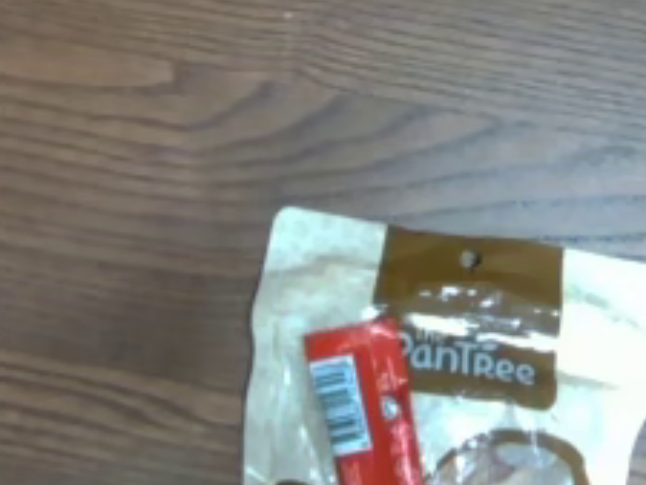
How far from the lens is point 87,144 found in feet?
1.226

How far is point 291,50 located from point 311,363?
0.127 meters

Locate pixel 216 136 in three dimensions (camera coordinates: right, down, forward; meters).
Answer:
(-0.042, -0.043, 0.372)

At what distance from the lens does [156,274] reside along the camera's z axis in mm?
368

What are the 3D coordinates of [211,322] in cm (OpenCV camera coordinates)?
(-4.2, 3.0, 36.6)

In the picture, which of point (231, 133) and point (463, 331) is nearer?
point (463, 331)

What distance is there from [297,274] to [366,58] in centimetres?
9.1

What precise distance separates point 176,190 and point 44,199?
52 millimetres

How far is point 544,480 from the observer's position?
0.334 m

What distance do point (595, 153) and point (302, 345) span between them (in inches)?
5.43

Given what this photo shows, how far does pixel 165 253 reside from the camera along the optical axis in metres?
0.369

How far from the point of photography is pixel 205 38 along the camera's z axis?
0.376m

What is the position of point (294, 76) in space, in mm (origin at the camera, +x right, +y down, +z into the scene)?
(-11, -67, 373)

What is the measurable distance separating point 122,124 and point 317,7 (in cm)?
9.2

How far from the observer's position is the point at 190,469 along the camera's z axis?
36.1 cm

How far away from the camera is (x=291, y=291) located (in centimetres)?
35.6

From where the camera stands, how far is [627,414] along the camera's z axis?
0.343 metres

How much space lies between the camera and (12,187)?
37.3 centimetres

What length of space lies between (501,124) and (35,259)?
0.623 ft
